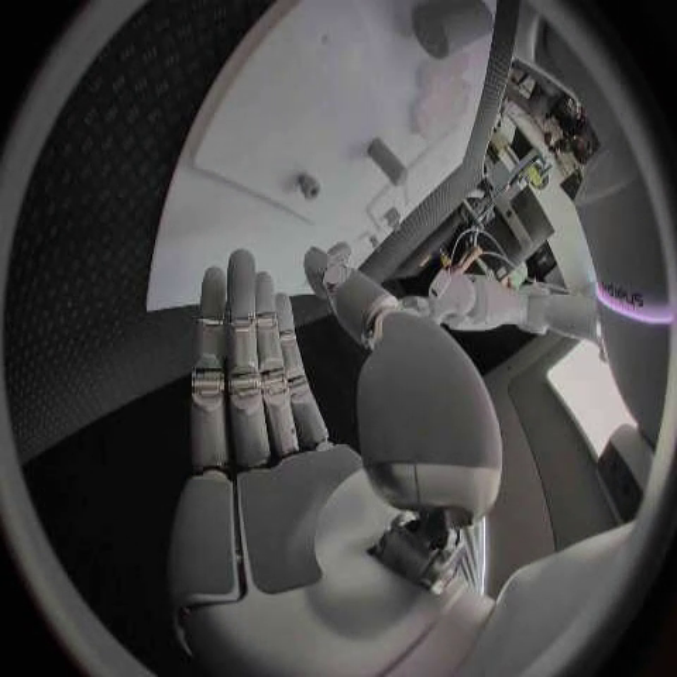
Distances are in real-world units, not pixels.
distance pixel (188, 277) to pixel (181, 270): 1.1 cm.
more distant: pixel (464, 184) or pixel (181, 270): Pixel (464, 184).
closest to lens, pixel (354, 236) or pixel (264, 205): Pixel (264, 205).
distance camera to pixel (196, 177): 7.9 cm.
